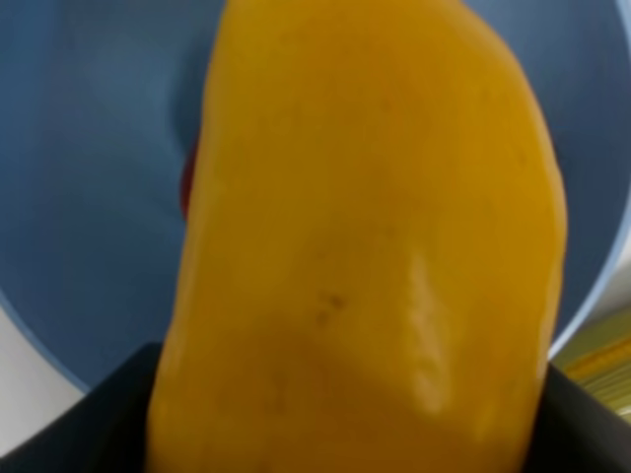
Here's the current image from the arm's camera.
What's the additional depth of the point at (603, 85) compared with the mango near (364, 237) (mm)? -> 84
The mango near (364, 237) is how far from the bowl near (89, 178) (mm)? -> 173
Where along the depth axis is the bowl near (89, 178), counting from the camera (mm)? -> 229
Compute the depth of the point at (581, 399) in camera coordinates. Give it in mm. -> 102
distance from camera to the point at (297, 368) (mm)? -> 83
